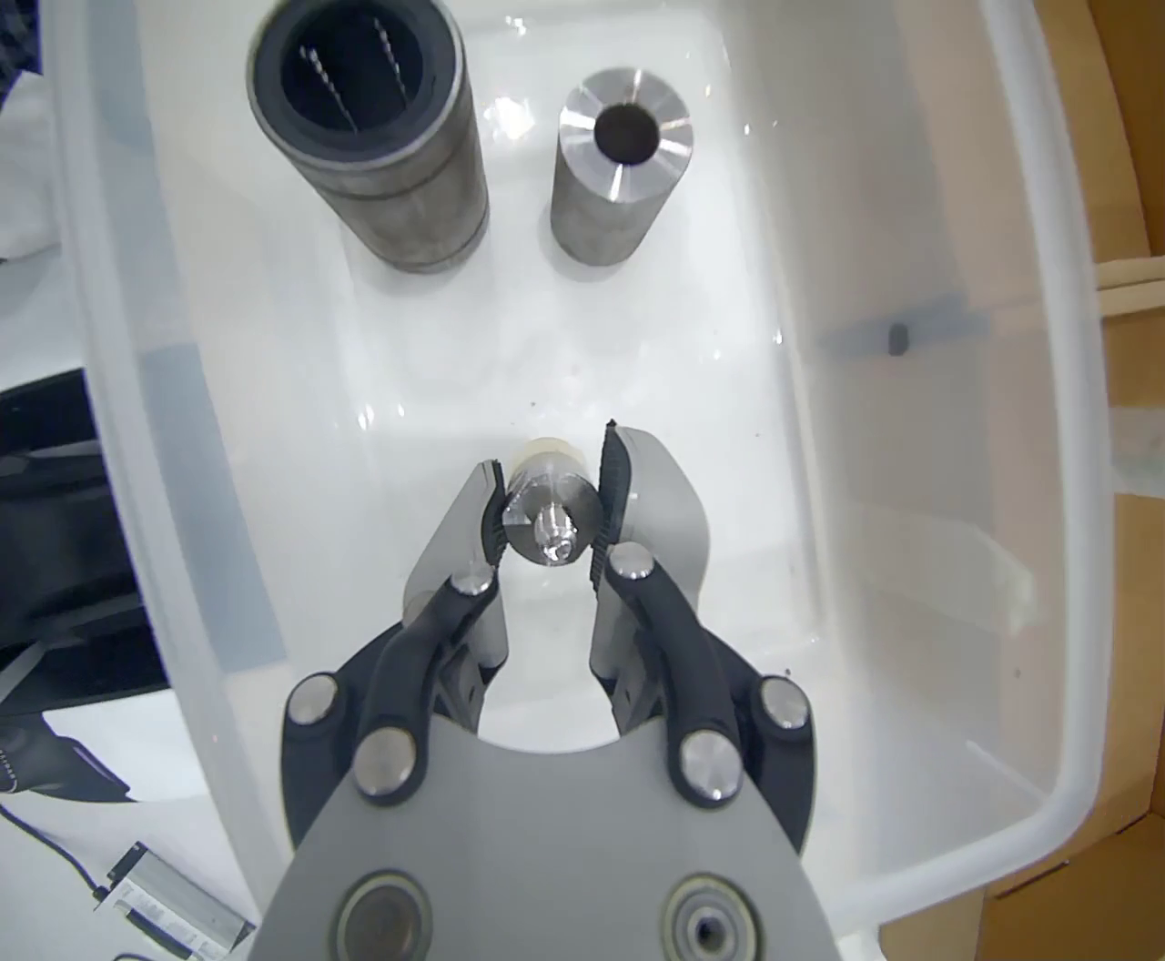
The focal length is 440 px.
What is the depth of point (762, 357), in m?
0.177
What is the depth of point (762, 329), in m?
0.176
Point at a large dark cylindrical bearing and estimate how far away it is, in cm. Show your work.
Position in the image: (374, 136)
Endpoints: (278, 148), (473, 117)
Size in pixels = sqrt((473 - 278)^2 + (148 - 117)^2) = 197 px
Physical size ≈ 4.7 cm
Distance = focal length * physical size / size in pixels = 440 * 4.7 / 197 = 10.5 cm
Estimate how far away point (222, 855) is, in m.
0.746
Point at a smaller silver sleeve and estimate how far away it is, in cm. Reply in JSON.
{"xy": [621, 164], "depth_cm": 12.3}
